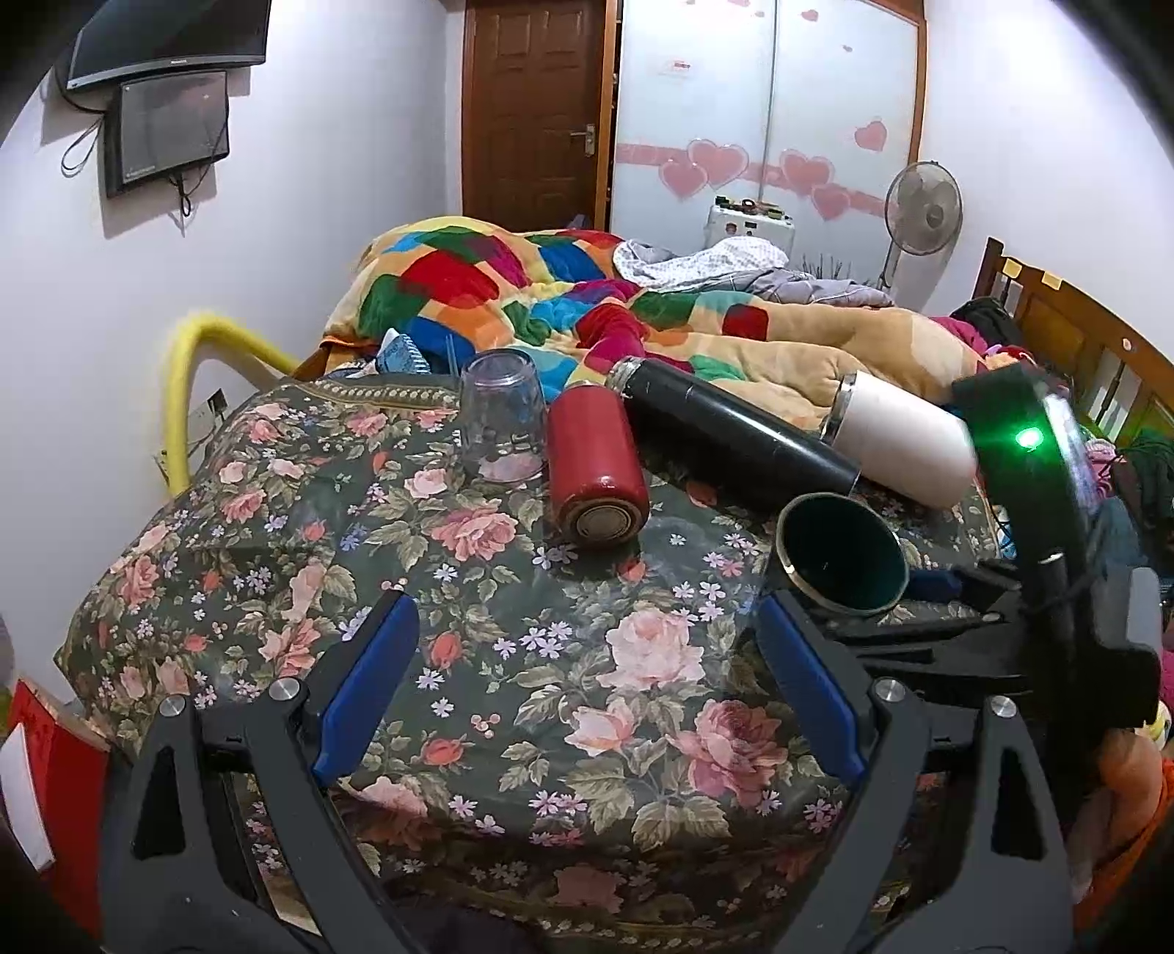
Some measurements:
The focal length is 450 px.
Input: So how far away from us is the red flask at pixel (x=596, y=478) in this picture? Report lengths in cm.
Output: Depth: 26.5 cm.
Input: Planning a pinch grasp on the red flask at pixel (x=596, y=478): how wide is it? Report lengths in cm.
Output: Around 5.7 cm across.
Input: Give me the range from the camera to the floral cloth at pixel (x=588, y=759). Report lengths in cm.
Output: I'd estimate 19.5 cm.
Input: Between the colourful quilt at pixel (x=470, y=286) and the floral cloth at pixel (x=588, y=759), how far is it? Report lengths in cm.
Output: Around 72.7 cm.
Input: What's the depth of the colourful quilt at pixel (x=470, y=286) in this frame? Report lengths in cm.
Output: The depth is 71.4 cm.
